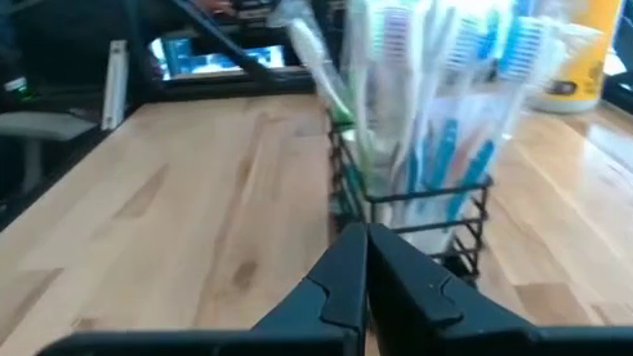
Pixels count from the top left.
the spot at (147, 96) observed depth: 71.0 centimeters.
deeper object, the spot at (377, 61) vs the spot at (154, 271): The spot at (154, 271).
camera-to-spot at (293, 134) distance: 55.6 centimeters.
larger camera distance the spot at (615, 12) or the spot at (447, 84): The spot at (615, 12).
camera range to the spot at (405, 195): 22.2 centimeters.
